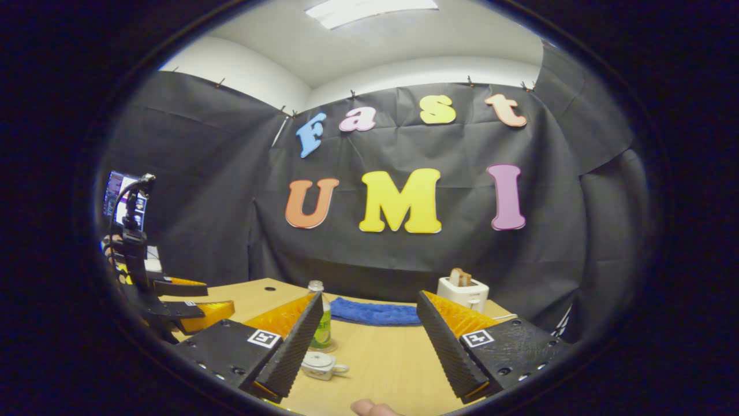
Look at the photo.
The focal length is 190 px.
Is distance camera to pixel x=448, y=170 smaller than 400 mm? Answer in JSON.
Answer: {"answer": false}
The bottle near x=325, y=325 is how far from the camera, in mm? Answer in JSON.
Answer: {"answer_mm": 309}
What depth would a depth sensor at the camera report for pixel x=490, y=266, in mm? Answer in JSON.
Answer: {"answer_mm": 591}
